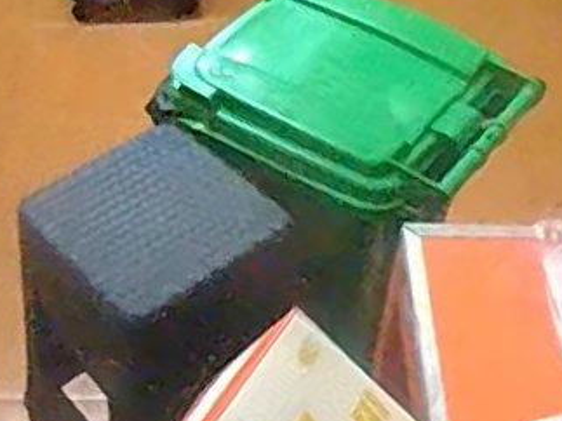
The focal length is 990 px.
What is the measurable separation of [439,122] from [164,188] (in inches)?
15.74

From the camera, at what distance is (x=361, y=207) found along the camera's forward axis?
1.33 meters

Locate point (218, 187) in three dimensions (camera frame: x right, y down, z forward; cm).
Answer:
(-8.5, -3.2, 133.7)

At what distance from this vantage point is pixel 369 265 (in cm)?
131.2

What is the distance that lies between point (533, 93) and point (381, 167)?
0.28 metres

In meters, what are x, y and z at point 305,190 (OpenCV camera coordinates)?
(0.032, -0.026, 1.340)

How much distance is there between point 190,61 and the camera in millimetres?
1503

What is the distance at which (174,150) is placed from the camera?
1350 millimetres

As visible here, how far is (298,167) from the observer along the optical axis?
1.36 metres

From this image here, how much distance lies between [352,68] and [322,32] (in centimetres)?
9.0

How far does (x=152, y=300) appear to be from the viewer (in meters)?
1.29

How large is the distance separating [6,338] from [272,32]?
3.135 feet

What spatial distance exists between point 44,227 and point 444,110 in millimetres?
586

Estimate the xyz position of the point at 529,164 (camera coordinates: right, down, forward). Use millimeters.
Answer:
(555, -101, 2309)

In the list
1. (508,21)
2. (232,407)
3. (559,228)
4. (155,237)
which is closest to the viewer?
(232,407)

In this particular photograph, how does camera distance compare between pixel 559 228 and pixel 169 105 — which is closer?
pixel 559 228

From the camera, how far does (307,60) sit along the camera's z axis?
1507 millimetres

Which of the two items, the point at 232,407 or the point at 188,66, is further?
the point at 188,66

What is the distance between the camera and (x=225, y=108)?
1.44 metres

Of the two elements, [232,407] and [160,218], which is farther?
[160,218]

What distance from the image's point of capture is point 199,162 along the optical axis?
1.35 metres

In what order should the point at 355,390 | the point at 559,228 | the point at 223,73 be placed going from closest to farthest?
1. the point at 355,390
2. the point at 559,228
3. the point at 223,73

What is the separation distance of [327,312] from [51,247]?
0.37 meters
